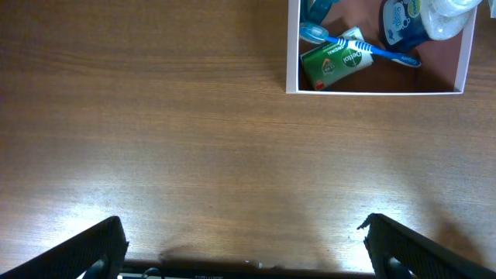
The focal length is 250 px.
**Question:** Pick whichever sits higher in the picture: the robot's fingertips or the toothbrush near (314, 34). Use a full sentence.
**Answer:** The toothbrush near (314, 34) is higher in the picture.

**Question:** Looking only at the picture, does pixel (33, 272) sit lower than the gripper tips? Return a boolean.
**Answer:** True.

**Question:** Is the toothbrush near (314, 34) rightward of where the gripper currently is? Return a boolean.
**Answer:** true

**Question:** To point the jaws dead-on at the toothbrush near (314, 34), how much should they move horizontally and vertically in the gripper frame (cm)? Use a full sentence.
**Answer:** The gripper should go 8.5 centimetres to the right and 5.2 centimetres up.

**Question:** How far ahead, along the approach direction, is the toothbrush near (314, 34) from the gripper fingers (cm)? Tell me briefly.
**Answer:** It's 27.9 centimetres.

